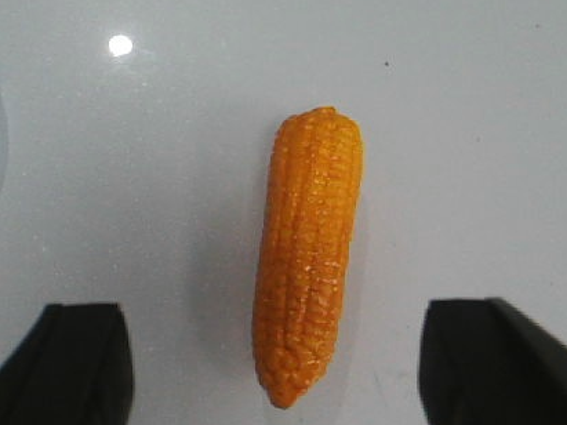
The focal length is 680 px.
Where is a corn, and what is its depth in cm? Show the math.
Pixel: (316, 151)
Edges: (288, 405), (322, 108)
Apparent span = sqrt((322 - 288)^2 + (405 - 108)^2) = 299 px
Real span ≈ 13.4 cm
Depth = focal length * real span / apparent span = 680 * 13.4 / 299 = 30.5 cm
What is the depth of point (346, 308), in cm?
32.9
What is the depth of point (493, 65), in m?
0.38
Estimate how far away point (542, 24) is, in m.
0.40
